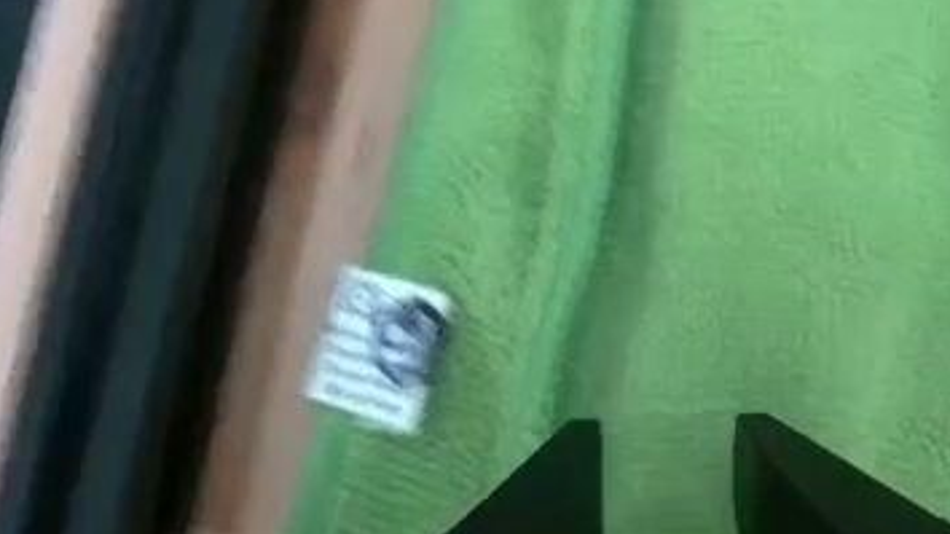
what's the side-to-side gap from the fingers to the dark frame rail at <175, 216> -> Left: 2.7 inches.
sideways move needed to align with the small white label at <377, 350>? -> Left: 1.6 inches.
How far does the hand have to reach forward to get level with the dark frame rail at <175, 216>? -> Around 1.0 inches.
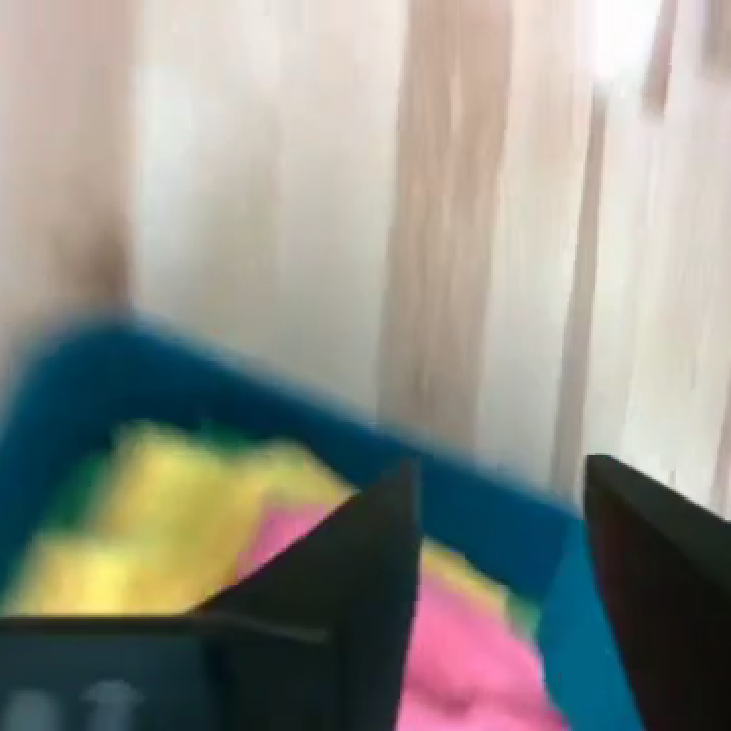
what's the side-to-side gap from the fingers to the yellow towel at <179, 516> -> Left: 3.0 inches.
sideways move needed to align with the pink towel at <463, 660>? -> Left: 0.1 inches.
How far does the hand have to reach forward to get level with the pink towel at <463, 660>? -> Around 2.4 inches.
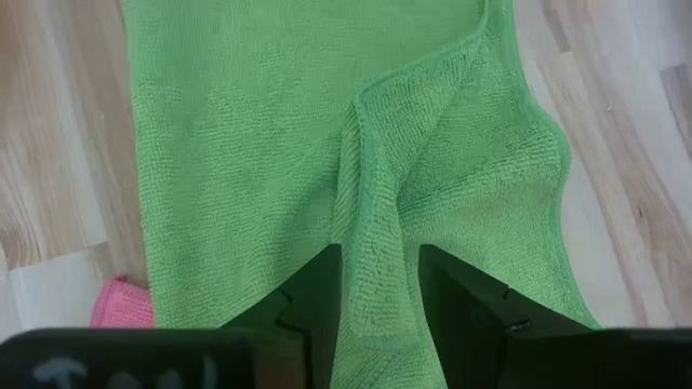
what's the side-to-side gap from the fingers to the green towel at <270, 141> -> Left: 1.9 inches.
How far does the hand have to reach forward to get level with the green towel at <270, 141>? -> Around 3.1 inches.
